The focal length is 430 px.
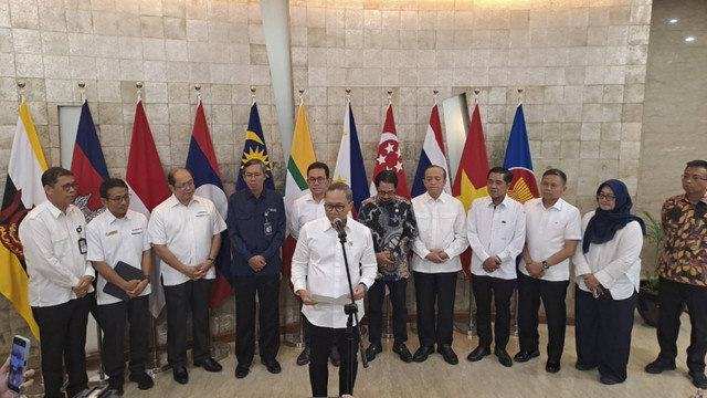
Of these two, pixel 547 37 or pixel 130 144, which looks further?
pixel 547 37

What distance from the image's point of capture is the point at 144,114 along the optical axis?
12.5 feet

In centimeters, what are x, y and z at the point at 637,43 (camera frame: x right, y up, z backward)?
(295, 161, -447)

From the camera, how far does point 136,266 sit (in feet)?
10.9

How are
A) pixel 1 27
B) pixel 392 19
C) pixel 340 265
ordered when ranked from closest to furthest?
1. pixel 340 265
2. pixel 1 27
3. pixel 392 19

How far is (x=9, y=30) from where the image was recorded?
3465mm

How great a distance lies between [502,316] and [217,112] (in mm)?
3279

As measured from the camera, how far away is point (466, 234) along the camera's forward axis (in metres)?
3.77

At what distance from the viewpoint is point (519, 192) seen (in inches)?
171

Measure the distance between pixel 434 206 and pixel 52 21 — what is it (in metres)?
3.58

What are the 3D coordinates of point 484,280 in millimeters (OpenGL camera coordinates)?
(1148, -712, -3779)

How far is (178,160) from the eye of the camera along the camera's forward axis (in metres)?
4.13

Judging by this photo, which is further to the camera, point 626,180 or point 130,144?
point 626,180

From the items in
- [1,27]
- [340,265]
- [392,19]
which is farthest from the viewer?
[392,19]

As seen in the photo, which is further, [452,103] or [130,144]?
[452,103]

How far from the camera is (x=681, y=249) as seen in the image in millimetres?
3426

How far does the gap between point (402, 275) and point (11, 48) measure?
146 inches

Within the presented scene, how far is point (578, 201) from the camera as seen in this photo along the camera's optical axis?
473 cm

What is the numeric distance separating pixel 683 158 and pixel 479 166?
8.81 feet

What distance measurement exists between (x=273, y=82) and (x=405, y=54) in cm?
145

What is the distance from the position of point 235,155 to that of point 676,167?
16.6ft

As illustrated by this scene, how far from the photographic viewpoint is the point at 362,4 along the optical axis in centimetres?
449

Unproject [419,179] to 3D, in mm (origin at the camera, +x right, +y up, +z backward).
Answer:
(680, 200, -4461)
